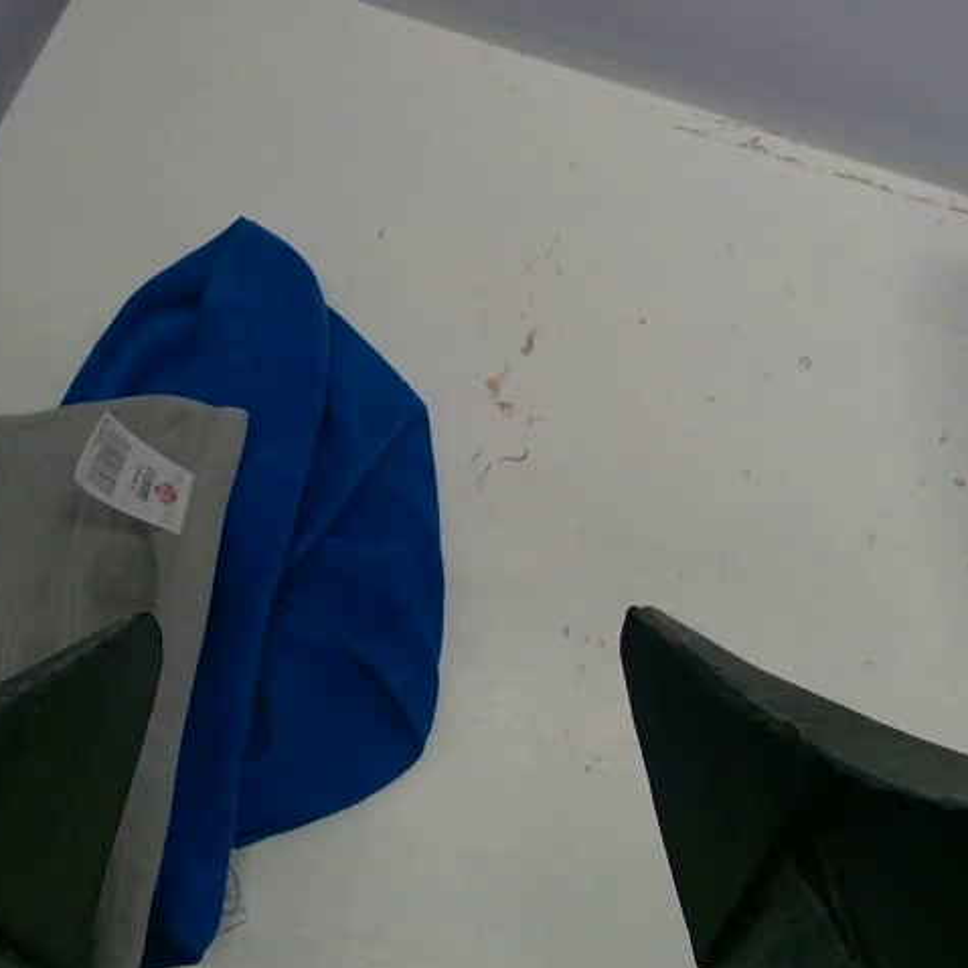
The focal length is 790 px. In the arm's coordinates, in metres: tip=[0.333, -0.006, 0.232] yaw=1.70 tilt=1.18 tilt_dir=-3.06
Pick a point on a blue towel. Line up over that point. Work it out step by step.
Blue towel: at (312, 707)
Spot straight below the gripper: (352, 704)
Gap right in the picture ≈ -0.017 m
Gap up in the picture ≈ -0.002 m
Picture right, in the arm's axes = (cos(yaw), sin(yaw)) = (cos(1.70), sin(1.70)) = (-0.129, 0.992)
Picture up, in the arm's axes = (-sin(yaw), cos(yaw)) = (-0.992, -0.129)
Move = gap right * picture right + gap up * picture up = -0.017 * (-0.129, 0.992) + (-0.002) * (-0.992, -0.129) = (0.004, -0.017) m
New position = tip + move = (0.333, -0.006) + (0.004, -0.017) = (0.337, -0.023) m
Length of the move = sqrt(0.004^2 + (-0.017)^2) = 0.017 m
Lined up before the move (within 0.02 m)? 0.017 < 0.02, so yes
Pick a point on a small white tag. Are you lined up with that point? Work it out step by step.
Small white tag: at (124, 474)
Spot straight below the gripper: (352, 704)
Gap right in the picture ≈ -0.091 m
Gap up in the picture ≈ 0.077 m
Picture right, in the arm's axes = (cos(yaw), sin(yaw)) = (cos(1.70), sin(1.70)) = (-0.129, 0.992)
Picture up, in the arm's axes = (-sin(yaw), cos(yaw)) = (-0.992, -0.129)
Move = gap right * picture right + gap up * picture up = -0.091 * (-0.129, 0.992) + 0.077 * (-0.992, -0.129) = (-0.065, -0.100) m
New position = tip + move = (0.333, -0.006) + (-0.065, -0.100) = (0.268, -0.106) m
Length of the move = sqrt((-0.065)^2 + (-0.100)^2) = 0.119 m
Lined up (within 0.02 m)? 0.119 >= 0.02, so no
